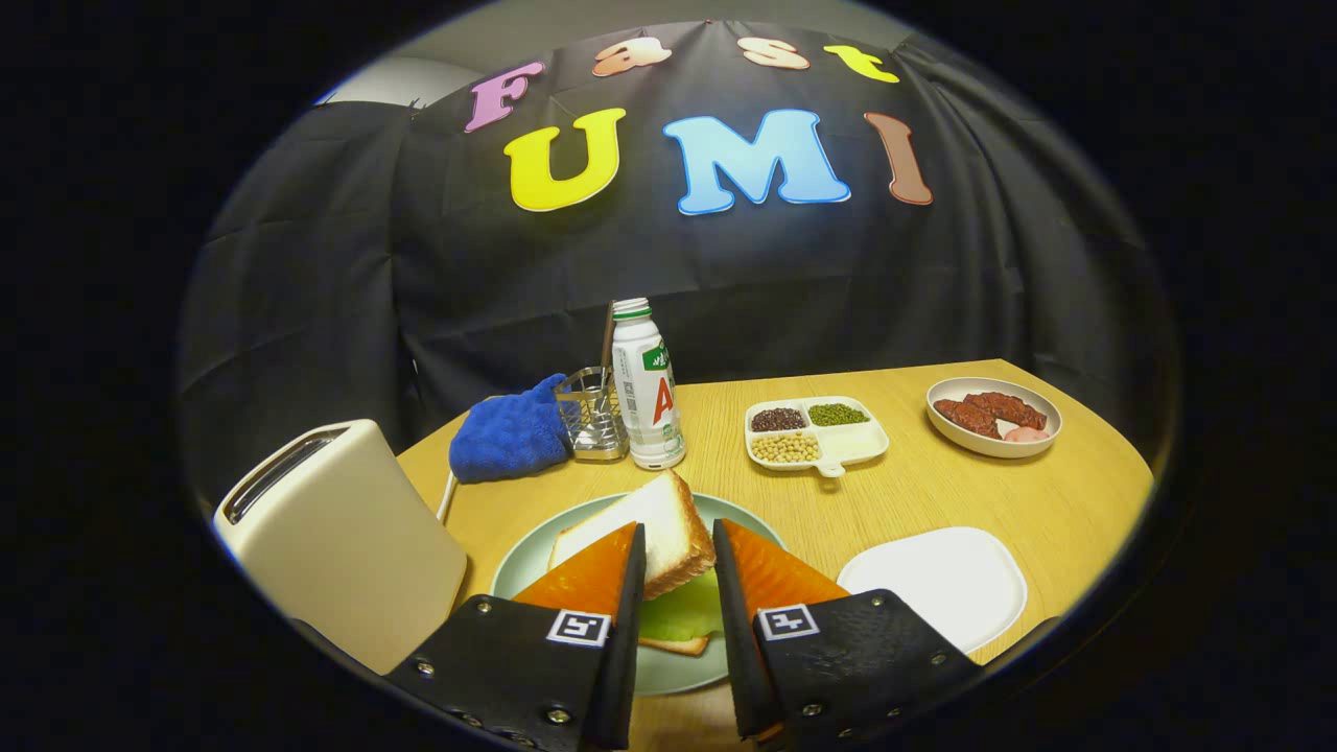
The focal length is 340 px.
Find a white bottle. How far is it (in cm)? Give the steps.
Location: (644, 384)
Opposite edges: (616, 390), (671, 379)
Size in the image = sqrt((671 - 616)^2 + (390 - 379)^2) = 56 px
Physical size: about 6.0 cm
Depth = focal length * physical size / size in the image = 340 * 6.0 / 56 = 36.4 cm
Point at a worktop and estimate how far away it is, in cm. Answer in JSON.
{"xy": [940, 491], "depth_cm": 24.1}
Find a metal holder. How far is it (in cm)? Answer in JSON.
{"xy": [591, 415], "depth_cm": 40.8}
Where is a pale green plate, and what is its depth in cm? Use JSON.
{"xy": [521, 564], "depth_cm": 20.9}
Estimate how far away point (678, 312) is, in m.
0.670
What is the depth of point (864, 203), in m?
0.524
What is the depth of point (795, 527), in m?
0.254
